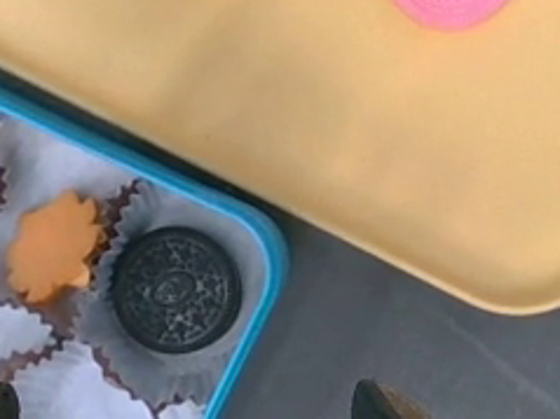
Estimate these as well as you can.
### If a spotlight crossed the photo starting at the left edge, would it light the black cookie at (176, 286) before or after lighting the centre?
before

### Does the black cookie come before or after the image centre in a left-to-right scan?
before

